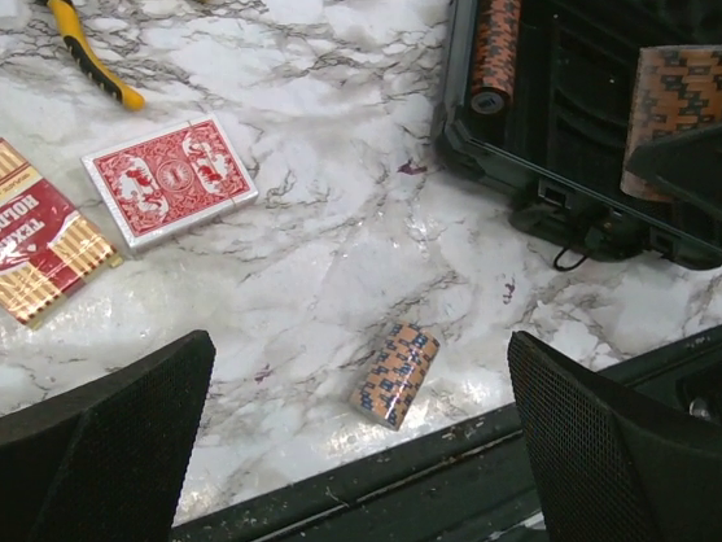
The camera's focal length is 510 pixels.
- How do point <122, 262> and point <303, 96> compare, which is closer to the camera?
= point <122, 262>
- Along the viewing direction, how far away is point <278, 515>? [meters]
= 0.341
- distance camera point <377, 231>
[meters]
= 0.401
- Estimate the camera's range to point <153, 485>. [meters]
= 0.111
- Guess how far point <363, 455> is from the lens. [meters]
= 0.363
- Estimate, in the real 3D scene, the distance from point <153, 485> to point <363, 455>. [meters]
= 0.270
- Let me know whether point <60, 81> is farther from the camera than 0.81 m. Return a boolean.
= false
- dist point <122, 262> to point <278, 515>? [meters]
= 0.196
